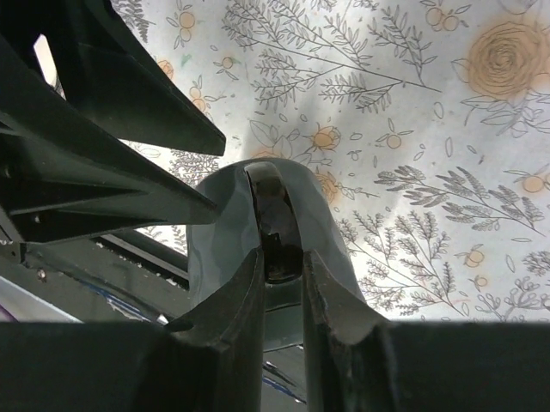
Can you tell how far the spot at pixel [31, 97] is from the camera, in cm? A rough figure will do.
Maybe 11 centimeters.
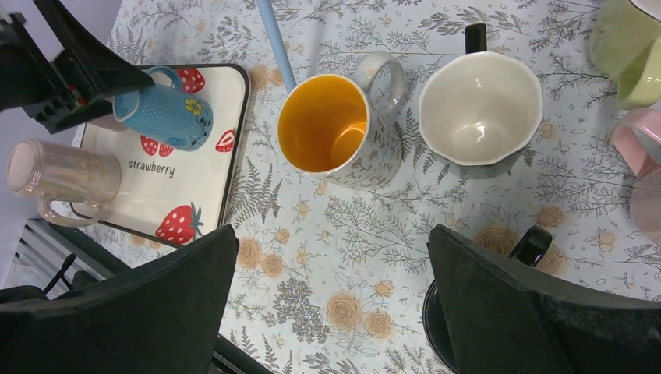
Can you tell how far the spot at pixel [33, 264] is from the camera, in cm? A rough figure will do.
Maybe 63 centimeters.
